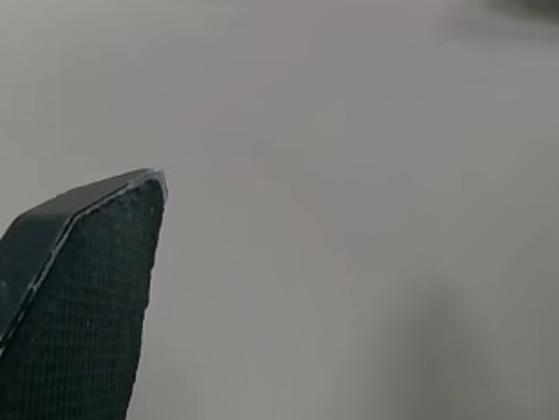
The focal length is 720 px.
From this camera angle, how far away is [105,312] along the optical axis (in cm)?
8.2

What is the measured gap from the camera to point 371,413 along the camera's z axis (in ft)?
0.436

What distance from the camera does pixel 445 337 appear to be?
14.2 centimetres

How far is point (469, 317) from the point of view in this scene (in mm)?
144

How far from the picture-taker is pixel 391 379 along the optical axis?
137mm

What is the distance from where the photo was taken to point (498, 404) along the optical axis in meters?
0.132

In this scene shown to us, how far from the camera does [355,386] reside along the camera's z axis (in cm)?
13.6

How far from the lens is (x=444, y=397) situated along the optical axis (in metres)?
0.134

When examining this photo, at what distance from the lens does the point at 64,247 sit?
0.074 meters
